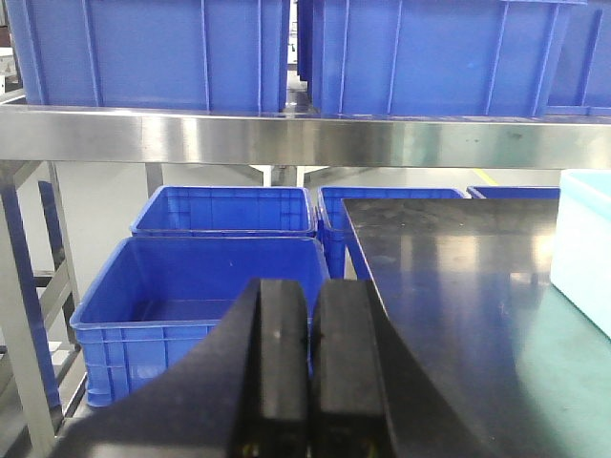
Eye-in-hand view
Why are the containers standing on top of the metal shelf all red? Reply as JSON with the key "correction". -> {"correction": "The containers on top of the metal shelf are blue, not red."}
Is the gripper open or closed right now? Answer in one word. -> Closed
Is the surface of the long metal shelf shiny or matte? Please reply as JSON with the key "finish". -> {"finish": "shiny"}
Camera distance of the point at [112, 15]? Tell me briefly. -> The point at [112, 15] sits about 56.6 cm away.
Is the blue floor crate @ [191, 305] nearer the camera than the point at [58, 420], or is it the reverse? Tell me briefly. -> The point at [58, 420] is nearer.
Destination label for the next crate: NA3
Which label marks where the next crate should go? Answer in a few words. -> Label NA3
